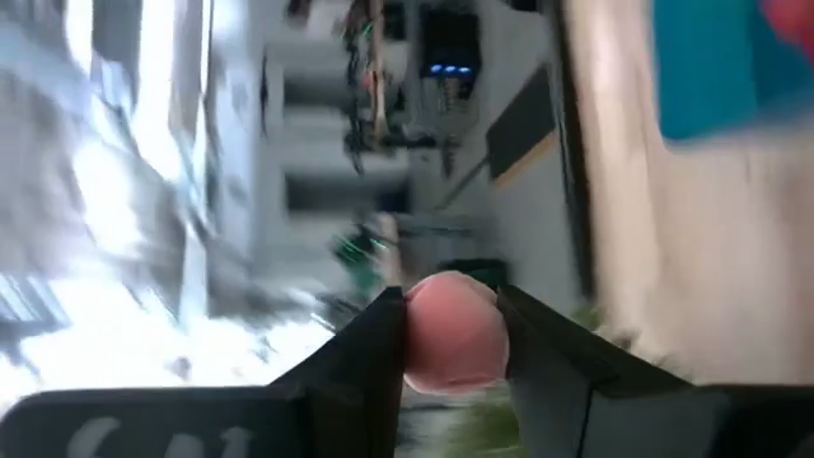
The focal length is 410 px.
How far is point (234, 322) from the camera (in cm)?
366.6
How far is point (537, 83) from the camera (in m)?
2.403
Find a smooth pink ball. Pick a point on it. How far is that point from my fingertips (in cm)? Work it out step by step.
Where the fingertips would meet: pixel (449, 305), depth ≈ 11.0 cm
Smooth pink ball: pixel (455, 326), depth ≈ 9.3 cm
Ahead = object depth - fingertip depth = 9.3 - 11.0 = -1.7 cm
Right of the fingertips ≈ 0.0 cm
Down from the fingertips ≈ 0.2 cm
Total distance = √(ahead² + right² + down²) = √((-1.7)² + 0.0² + 0.2²) = 1.7 cm
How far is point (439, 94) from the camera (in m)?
3.592
